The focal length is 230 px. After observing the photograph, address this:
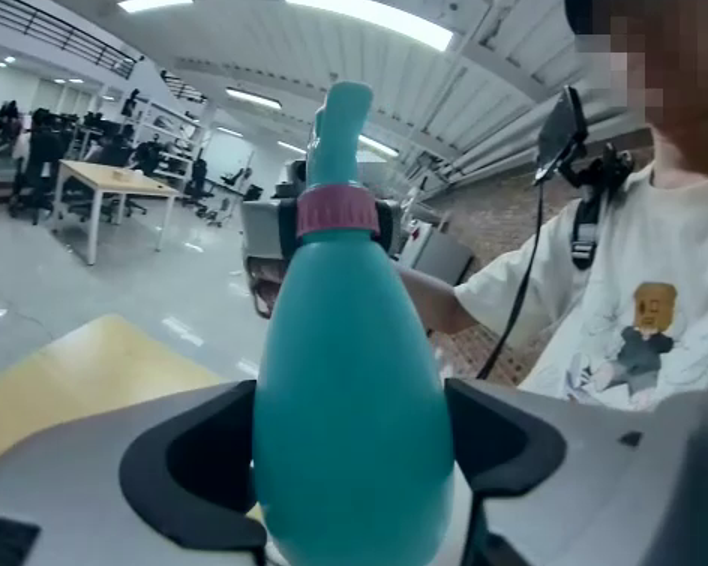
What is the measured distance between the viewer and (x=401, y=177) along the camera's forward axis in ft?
15.514

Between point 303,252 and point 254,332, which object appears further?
point 254,332

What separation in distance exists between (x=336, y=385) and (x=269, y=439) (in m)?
0.033

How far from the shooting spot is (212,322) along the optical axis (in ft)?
5.722

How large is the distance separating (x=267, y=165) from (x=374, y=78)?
10.868ft

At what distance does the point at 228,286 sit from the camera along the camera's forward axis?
7.798 feet

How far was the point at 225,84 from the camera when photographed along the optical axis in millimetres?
2950

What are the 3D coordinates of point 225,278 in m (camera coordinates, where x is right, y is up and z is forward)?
(-1.519, 0.043, 2.471)

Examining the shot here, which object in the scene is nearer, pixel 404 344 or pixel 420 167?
pixel 404 344

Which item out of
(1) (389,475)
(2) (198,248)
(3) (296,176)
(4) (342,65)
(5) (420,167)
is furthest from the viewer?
(5) (420,167)

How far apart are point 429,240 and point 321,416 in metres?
2.299

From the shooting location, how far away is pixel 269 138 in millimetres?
4395

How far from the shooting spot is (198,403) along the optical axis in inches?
2.40

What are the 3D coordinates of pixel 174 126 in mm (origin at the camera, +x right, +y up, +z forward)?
(-3571, 3080, 3199)

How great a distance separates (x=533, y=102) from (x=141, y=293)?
3.633m

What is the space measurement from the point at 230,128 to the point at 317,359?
605.1 cm

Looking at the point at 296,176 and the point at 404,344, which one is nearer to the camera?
the point at 404,344

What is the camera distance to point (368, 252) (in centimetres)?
9.1

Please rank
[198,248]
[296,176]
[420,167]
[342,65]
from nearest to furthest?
[296,176]
[342,65]
[198,248]
[420,167]

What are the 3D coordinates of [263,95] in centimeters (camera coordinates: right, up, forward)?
(-158.0, 327.2, 307.4)

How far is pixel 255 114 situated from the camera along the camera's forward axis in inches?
160.05

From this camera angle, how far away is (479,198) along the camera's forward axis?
2.519 metres

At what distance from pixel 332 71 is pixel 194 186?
3691mm
